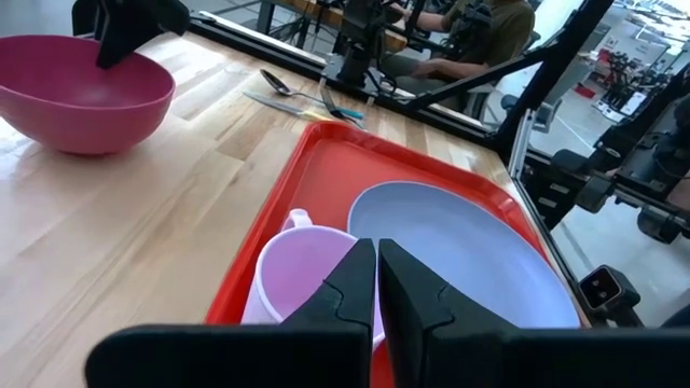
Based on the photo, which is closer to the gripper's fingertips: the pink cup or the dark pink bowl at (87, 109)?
pink cup
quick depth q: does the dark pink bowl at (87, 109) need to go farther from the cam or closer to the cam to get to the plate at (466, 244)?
farther
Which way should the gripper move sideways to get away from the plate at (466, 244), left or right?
left
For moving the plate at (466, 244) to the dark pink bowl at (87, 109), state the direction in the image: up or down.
up
